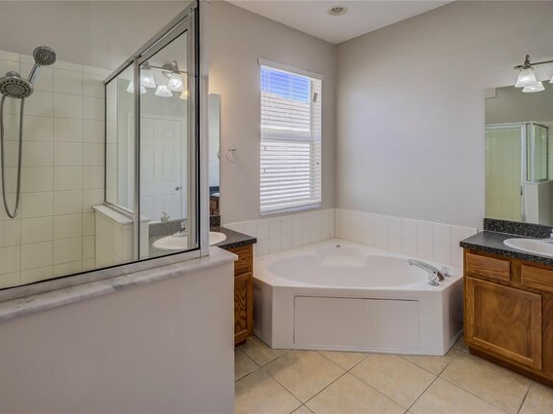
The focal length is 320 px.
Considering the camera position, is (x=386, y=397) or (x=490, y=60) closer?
(x=386, y=397)

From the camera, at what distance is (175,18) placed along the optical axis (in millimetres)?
1525

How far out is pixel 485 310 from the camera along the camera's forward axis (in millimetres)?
2178

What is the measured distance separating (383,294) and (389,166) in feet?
4.66

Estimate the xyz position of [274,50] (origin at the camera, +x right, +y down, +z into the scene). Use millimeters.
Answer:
(-19, -1494, 3002)

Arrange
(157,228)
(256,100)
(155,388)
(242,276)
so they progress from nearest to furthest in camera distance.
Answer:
(155,388) < (157,228) < (242,276) < (256,100)

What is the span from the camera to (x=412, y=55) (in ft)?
9.65

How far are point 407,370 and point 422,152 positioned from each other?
186 cm

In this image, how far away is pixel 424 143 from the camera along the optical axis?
2.91 m

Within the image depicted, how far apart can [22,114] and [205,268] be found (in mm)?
1431

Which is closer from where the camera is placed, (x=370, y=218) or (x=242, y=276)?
(x=242, y=276)

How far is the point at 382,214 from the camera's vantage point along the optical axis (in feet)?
10.7

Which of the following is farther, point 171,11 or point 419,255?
point 419,255

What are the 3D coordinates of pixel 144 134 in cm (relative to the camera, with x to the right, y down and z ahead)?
(-81, -45, 195)

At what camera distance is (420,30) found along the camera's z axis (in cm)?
287

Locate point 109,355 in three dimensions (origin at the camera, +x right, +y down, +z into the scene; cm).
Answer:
(-57, 50, 107)

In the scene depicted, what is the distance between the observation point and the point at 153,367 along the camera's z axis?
117 cm

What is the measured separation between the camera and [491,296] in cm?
215

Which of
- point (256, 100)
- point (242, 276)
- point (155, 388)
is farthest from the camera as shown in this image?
point (256, 100)

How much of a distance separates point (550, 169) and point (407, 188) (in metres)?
1.06

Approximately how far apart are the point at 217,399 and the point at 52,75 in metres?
1.94

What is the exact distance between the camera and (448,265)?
109 inches

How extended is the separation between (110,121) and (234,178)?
3.55 feet
